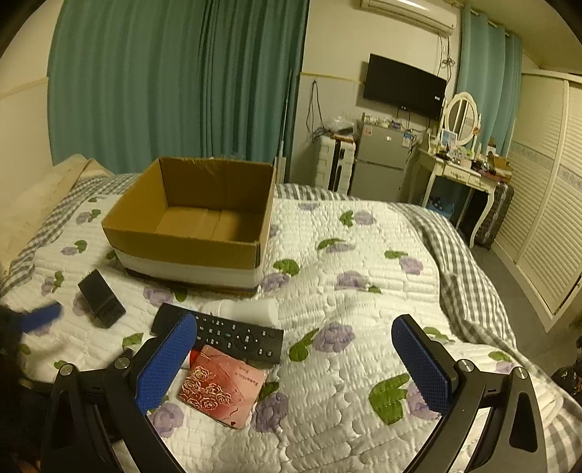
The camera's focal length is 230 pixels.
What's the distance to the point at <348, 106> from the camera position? 174 cm
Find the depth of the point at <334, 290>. 28 cm
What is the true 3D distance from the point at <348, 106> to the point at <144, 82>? 160 cm
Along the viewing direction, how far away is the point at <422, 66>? 140 cm
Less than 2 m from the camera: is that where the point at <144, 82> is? yes
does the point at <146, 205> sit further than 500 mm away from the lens no
